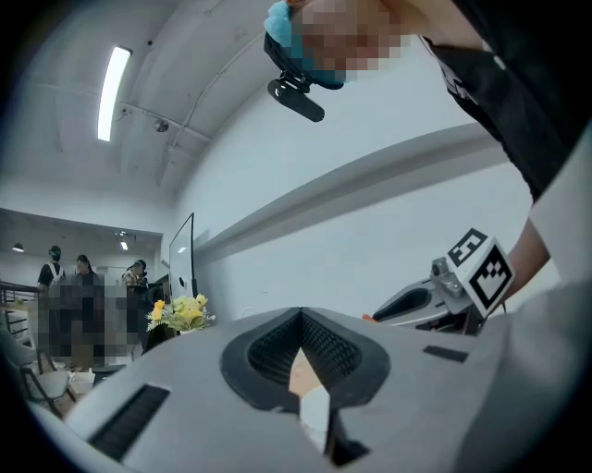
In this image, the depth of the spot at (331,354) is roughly 2.6 in.
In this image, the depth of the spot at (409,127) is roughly 15.4 in.
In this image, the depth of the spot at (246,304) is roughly 39.9 in.
